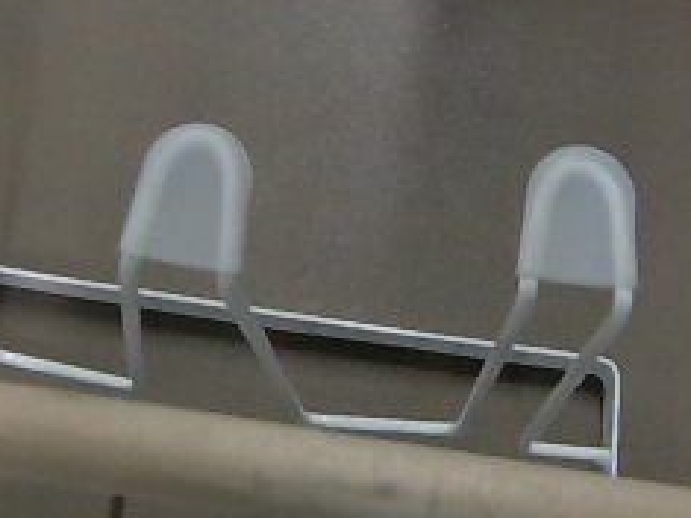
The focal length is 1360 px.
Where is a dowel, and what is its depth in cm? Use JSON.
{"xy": [192, 454], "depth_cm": 20.0}
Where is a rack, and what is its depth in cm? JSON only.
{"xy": [186, 201], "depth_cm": 23.4}
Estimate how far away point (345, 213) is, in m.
0.400
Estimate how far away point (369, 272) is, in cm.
39.2
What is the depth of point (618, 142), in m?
0.417
